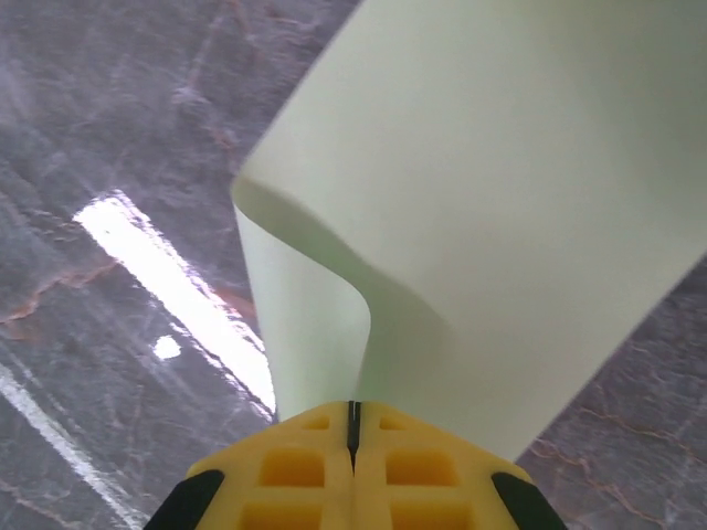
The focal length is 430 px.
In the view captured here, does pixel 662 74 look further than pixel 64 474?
No

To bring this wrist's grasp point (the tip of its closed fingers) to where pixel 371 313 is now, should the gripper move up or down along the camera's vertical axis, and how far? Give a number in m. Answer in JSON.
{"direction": "up", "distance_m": 0.023}

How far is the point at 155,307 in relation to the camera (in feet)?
0.364

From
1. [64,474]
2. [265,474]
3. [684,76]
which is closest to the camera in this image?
[265,474]

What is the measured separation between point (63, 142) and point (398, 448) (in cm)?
10.7

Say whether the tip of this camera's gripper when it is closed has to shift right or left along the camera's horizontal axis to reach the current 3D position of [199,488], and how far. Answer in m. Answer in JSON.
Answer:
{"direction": "left", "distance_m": 0.023}

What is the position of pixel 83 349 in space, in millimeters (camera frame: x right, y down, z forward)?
(-73, 23, 114)

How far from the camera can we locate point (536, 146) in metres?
0.099

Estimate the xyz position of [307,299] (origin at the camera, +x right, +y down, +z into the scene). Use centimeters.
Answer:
(-1.2, 0.9, 10.1)

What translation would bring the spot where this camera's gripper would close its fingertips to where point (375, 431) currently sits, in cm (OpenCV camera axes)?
(0.3, -0.5, -1.7)

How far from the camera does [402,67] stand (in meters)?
0.099

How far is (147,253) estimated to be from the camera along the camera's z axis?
4.30 inches

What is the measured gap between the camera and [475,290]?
102 millimetres

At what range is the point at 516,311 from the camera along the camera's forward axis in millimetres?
103

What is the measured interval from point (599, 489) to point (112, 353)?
0.130m

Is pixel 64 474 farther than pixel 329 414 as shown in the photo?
Yes

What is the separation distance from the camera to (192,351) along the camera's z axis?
11.2 centimetres

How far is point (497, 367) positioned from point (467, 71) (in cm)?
7.0

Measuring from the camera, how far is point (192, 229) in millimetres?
108

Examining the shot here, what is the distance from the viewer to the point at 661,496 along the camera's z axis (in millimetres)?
107

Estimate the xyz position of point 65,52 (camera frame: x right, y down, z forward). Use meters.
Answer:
(-0.071, -0.051, 0.104)

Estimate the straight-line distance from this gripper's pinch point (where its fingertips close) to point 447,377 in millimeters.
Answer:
26

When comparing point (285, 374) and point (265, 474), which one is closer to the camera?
point (265, 474)

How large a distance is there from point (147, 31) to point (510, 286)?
0.106 metres

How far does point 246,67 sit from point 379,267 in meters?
0.057

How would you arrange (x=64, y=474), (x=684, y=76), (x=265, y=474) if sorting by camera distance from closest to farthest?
(x=265, y=474) → (x=684, y=76) → (x=64, y=474)

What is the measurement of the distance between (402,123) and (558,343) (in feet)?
0.211
